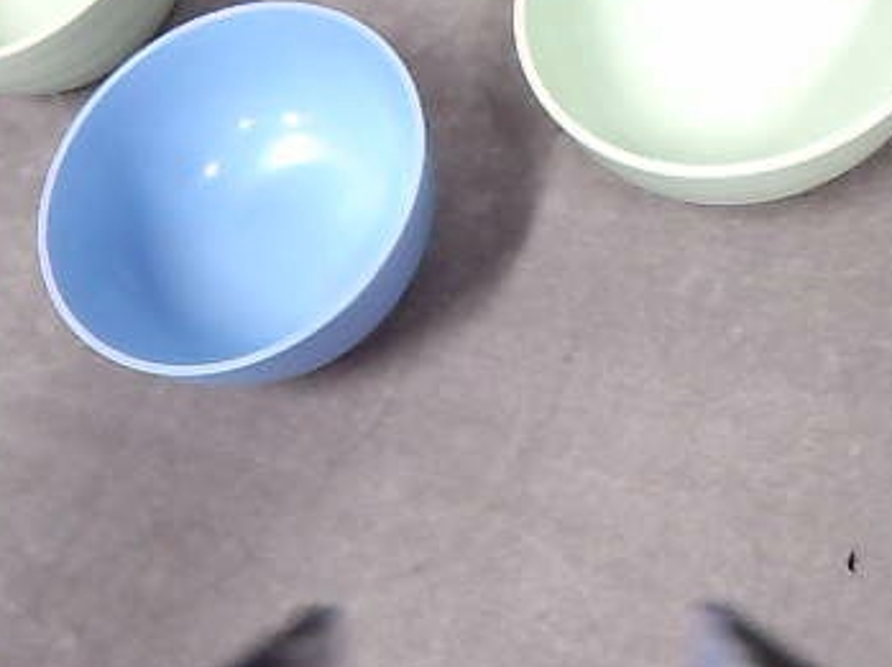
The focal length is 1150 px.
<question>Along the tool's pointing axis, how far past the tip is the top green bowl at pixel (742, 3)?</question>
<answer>306 mm</answer>
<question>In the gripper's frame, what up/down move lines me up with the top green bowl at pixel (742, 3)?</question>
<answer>up 59 mm</answer>
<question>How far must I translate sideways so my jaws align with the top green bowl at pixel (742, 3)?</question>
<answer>right 77 mm</answer>
